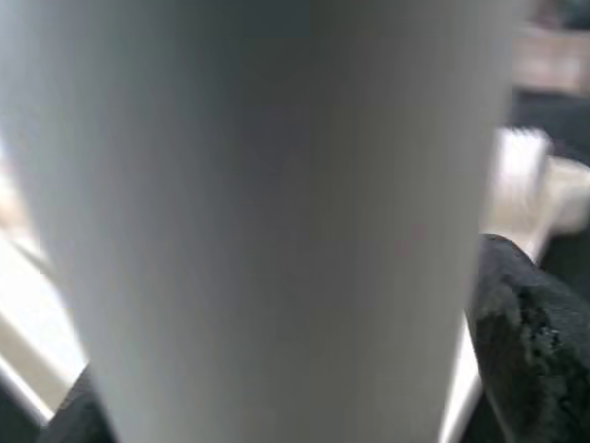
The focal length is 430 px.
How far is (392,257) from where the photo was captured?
0.052 meters

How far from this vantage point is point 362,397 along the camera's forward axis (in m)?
0.061

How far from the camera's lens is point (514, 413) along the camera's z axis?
0.215ft

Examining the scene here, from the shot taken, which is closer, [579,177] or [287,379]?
[287,379]

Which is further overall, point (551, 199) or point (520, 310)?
point (551, 199)

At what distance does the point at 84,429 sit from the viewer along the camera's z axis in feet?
0.207

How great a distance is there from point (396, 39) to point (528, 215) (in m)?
0.273

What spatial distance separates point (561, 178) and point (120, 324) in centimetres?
29.6

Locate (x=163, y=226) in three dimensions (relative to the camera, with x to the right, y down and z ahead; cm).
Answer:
(-1.5, 0.1, 5.1)

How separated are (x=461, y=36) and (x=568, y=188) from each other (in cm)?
28.7

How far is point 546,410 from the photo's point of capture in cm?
6.1

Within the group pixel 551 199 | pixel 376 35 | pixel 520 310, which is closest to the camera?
pixel 376 35

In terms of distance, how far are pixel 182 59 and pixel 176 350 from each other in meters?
0.036

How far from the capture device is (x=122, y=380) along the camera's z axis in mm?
63

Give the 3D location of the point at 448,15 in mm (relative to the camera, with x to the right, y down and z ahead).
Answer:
(16, -21, 43)

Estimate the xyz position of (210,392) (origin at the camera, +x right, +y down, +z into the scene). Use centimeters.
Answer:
(-1.2, 2.4, 6.0)

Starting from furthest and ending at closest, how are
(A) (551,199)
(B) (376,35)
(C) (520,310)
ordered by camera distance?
1. (A) (551,199)
2. (C) (520,310)
3. (B) (376,35)

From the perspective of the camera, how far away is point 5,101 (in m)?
0.051

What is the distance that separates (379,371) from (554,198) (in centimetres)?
26.8

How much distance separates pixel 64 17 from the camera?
0.044 metres

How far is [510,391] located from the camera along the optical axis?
66mm

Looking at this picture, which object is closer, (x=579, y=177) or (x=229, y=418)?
(x=229, y=418)
